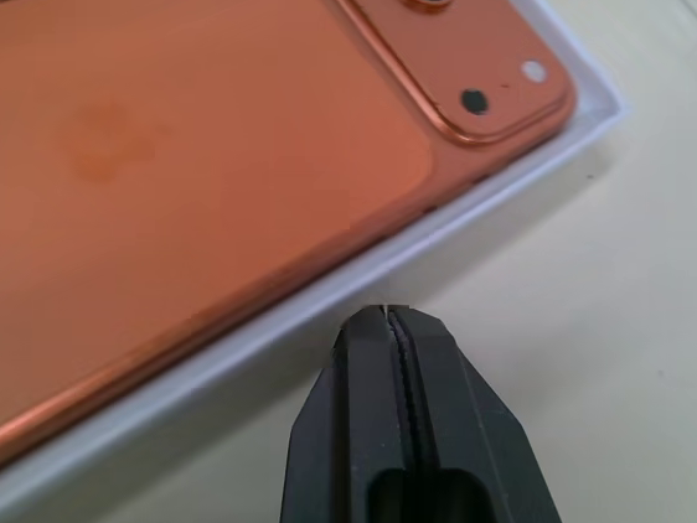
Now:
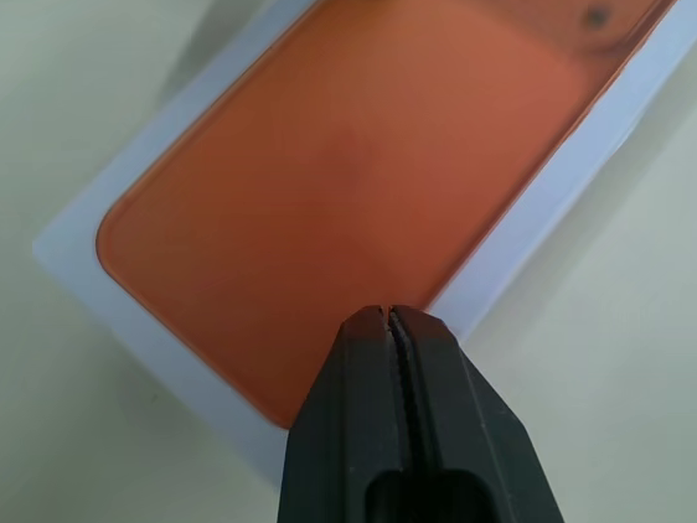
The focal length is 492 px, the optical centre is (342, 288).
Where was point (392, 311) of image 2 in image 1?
on the gripper
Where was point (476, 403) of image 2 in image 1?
on the gripper
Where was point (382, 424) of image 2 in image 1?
on the gripper
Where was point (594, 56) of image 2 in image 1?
moved
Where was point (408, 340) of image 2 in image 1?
on the gripper
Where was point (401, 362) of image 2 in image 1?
on the gripper
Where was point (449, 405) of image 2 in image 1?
on the gripper
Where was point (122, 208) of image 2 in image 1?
out of view
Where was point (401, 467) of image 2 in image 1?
on the gripper
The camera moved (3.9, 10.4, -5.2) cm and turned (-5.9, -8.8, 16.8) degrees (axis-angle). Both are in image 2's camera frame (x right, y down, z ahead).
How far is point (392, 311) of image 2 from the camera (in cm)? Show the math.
Match in image 1: it moves with the camera, so can't triangulate
Depth ≈ 8.6 cm
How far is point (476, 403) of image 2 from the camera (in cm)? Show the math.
Match in image 1: it moves with the camera, so can't triangulate
Depth ≈ 6.6 cm
